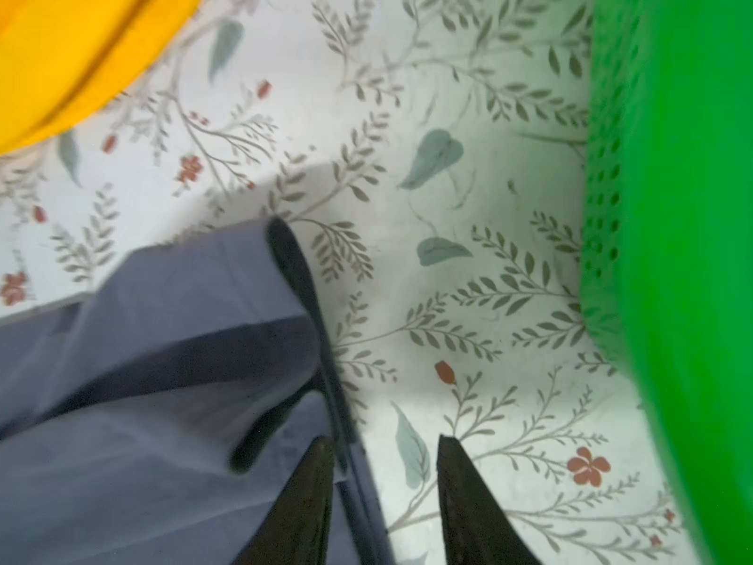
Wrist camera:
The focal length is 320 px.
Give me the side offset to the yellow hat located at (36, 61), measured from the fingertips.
Left: 170 millimeters.
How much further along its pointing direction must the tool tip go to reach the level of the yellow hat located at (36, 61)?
115 millimeters.
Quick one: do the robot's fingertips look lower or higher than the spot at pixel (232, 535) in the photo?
Higher.
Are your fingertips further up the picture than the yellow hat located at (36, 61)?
No.
